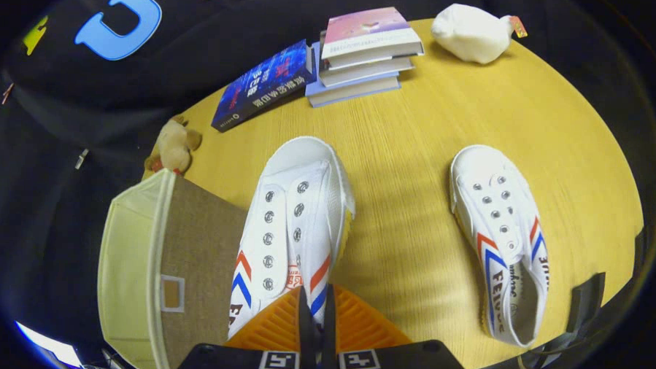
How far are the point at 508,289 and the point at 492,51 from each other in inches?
16.57

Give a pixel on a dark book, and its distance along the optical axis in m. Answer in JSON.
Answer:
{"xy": [262, 86], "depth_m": 0.426}

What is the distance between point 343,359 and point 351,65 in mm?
401

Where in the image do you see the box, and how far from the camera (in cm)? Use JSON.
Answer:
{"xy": [167, 272], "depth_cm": 16.1}

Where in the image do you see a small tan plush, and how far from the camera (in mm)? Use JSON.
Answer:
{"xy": [174, 144], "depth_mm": 501}

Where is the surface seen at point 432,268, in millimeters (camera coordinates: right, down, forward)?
(110, 100, 220)

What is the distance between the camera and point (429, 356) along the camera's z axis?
5.5cm

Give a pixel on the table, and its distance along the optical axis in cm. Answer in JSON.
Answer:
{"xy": [415, 162], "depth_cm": 29.4}

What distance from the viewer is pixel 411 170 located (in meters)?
0.290

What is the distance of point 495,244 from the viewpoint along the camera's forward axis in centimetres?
16.8

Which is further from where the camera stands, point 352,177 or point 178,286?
point 352,177

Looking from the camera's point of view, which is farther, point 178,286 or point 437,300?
point 437,300

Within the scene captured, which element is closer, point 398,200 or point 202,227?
point 202,227

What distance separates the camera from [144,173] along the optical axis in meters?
0.649

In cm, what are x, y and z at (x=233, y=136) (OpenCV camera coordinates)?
(-20.4, -12.1, 48.1)

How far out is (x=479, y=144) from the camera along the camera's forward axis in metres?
0.267

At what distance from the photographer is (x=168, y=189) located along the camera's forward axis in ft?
0.633

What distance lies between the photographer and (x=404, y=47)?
0.293 meters

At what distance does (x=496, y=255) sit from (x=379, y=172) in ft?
0.615

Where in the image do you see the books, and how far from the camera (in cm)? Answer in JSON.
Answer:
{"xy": [365, 53], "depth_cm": 31.7}

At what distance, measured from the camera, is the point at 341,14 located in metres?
0.544

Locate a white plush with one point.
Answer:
[473,33]

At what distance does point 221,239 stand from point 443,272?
241mm
